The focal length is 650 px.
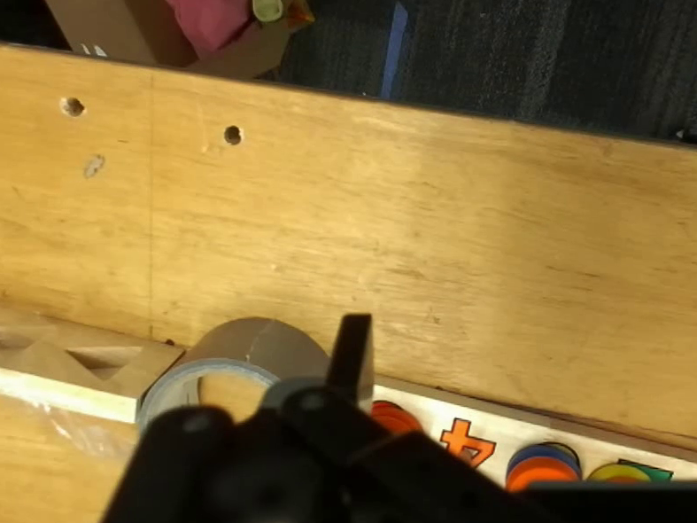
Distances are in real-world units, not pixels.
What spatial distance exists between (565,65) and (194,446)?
1.136m

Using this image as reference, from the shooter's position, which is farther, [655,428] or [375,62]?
[375,62]

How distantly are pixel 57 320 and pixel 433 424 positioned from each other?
21.0cm

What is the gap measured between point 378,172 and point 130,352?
0.529 ft

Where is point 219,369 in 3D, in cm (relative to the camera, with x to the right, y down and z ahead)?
(-5.8, 4.9, 30.5)

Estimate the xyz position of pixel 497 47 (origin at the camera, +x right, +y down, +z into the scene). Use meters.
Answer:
(0.262, -0.378, 1.115)

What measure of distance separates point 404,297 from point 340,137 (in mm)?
85

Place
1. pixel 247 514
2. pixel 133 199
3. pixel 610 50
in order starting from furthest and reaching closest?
pixel 610 50, pixel 133 199, pixel 247 514

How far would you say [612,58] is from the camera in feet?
3.540

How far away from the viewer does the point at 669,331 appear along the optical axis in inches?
11.93

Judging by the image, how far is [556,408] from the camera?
0.328 meters

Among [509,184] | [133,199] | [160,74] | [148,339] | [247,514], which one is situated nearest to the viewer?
[247,514]

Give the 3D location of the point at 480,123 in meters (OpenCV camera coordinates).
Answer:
(0.061, -0.064, 0.293)

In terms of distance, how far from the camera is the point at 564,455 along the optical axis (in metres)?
0.317

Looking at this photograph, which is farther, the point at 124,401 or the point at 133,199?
the point at 133,199

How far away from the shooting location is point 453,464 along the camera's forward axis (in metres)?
0.091

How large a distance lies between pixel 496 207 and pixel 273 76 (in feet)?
3.248

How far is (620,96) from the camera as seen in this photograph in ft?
3.599

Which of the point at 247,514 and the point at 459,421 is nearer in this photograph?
the point at 247,514

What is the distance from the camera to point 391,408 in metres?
0.331

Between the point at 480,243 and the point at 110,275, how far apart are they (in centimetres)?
19.5

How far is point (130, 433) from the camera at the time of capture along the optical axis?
0.389 m

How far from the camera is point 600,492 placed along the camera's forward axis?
0.092 metres
